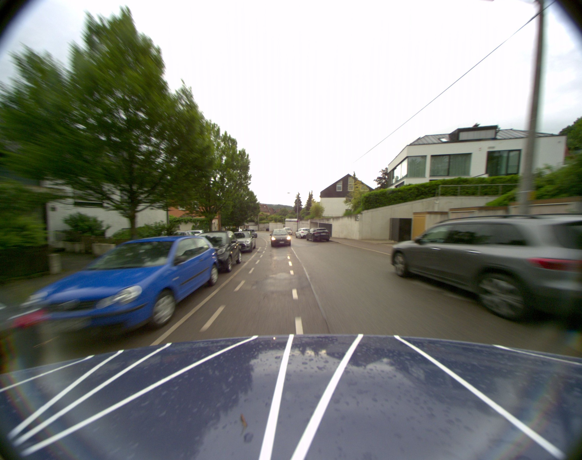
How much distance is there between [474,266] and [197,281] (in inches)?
220

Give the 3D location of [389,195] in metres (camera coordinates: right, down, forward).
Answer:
(9.37, -3.51, 19.60)

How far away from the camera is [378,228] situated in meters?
19.9

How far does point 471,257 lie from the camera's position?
12.6 feet

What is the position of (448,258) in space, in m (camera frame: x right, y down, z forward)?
(3.26, 0.55, 4.26)

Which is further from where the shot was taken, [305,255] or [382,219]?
[382,219]

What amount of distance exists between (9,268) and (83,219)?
5.20m

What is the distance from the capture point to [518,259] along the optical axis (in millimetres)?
3159

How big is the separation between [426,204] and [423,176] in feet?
27.4

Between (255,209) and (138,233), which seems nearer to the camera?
(138,233)

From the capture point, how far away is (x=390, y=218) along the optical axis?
19621 millimetres

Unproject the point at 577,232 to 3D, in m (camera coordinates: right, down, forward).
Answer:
(3.81, 0.00, 2.72)

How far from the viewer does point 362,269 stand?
792 cm

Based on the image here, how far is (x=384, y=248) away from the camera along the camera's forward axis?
13663 mm

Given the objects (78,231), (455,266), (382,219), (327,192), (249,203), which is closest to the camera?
(455,266)

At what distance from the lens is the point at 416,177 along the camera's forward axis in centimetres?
2490

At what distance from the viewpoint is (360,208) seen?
2260cm

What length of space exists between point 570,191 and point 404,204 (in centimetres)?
925

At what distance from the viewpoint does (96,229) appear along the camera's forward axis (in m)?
10.7

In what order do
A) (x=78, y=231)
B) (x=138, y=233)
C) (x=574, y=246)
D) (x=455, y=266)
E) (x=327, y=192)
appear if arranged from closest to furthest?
(x=574, y=246) < (x=455, y=266) < (x=78, y=231) < (x=138, y=233) < (x=327, y=192)

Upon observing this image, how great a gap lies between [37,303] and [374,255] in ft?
38.9

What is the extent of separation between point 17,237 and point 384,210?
22152mm

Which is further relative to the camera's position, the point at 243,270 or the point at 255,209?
the point at 255,209
